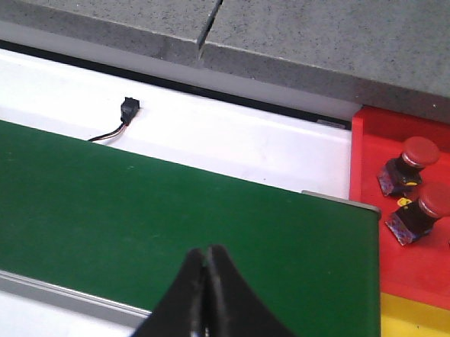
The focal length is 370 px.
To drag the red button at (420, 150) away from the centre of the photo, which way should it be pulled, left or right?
right

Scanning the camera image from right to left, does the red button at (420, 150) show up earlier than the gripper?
yes

